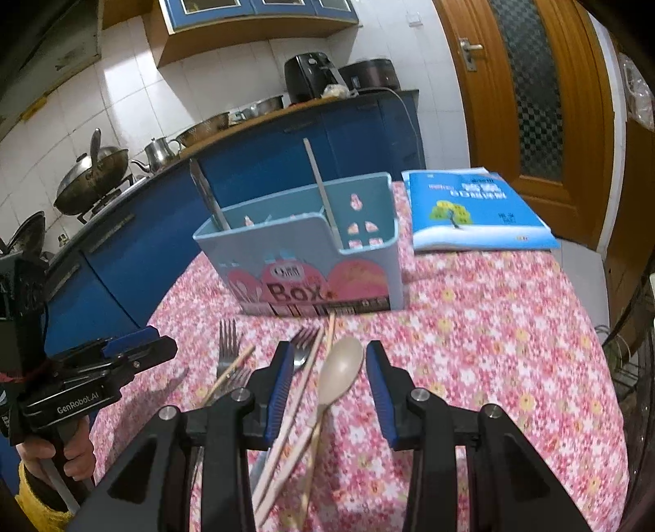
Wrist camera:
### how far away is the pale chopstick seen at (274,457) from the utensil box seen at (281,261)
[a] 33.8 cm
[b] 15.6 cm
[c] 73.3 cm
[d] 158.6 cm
b

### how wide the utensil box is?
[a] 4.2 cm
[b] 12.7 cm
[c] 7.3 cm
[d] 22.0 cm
b

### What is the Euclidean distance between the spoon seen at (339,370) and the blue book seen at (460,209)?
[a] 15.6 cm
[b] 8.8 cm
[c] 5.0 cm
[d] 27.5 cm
d

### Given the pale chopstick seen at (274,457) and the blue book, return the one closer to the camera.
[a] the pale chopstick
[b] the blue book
a

